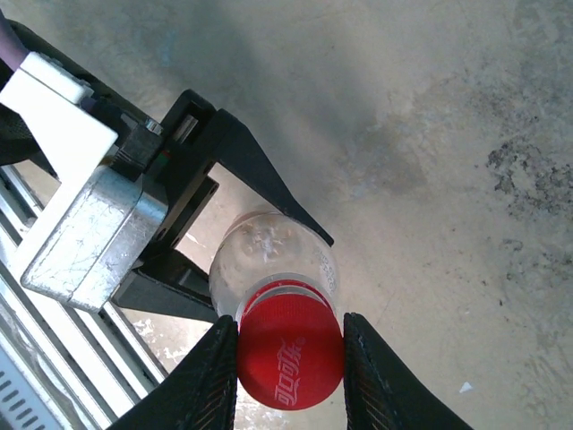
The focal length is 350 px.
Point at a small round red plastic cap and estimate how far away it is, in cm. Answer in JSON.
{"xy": [291, 344], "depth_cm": 9.2}
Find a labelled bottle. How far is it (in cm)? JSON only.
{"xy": [275, 362], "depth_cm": 9.1}
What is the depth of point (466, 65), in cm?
33.4
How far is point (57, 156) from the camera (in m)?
0.101
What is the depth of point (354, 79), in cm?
33.3
